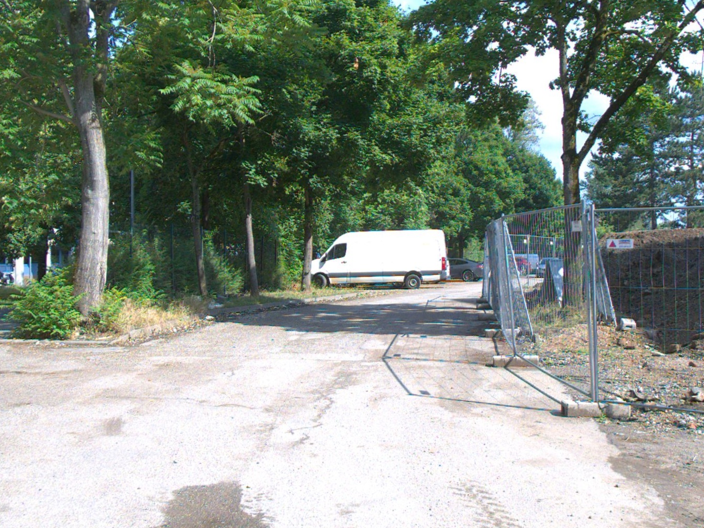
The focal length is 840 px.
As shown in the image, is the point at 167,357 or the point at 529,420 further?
the point at 167,357

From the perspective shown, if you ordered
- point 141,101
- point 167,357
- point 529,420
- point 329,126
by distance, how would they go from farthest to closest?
point 329,126 > point 141,101 > point 167,357 > point 529,420

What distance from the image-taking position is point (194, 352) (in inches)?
526

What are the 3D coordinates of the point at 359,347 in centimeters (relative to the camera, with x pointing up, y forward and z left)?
(-133, 1393, -12)

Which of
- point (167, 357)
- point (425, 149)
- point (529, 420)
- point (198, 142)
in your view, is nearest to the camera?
point (529, 420)

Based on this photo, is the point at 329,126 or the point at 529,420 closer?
the point at 529,420

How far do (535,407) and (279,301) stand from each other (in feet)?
53.4

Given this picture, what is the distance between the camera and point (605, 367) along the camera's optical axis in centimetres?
1106

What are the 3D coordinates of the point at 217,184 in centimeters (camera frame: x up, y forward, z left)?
(254, 2810, 449)

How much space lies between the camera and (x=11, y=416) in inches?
318

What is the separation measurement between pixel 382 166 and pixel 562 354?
17.8 m

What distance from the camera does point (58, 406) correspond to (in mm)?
8683

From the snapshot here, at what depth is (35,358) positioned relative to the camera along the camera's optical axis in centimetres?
1271

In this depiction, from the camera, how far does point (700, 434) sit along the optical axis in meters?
7.31

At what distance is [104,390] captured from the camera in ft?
31.8

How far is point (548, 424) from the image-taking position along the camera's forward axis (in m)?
7.75

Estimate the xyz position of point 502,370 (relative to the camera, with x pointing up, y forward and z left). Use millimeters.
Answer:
(-1348, 11171, -1991)

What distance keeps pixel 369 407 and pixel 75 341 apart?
7.66m

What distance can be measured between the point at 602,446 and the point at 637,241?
21.8 m

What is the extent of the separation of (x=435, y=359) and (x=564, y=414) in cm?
431

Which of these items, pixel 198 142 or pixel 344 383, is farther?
pixel 198 142

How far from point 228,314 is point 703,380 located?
12666mm

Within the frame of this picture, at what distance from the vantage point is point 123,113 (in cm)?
1790
